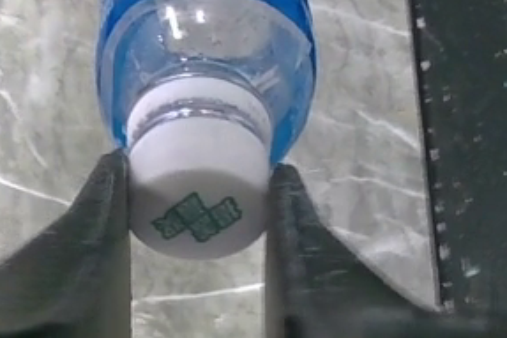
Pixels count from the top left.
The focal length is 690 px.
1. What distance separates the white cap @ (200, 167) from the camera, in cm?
12.8 centimeters, roughly.
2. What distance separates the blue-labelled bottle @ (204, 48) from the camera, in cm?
14.3 centimeters, roughly.
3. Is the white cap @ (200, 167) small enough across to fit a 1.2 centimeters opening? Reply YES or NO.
NO
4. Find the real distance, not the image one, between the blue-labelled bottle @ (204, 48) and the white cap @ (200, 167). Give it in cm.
Somewhere around 2.7 centimeters.
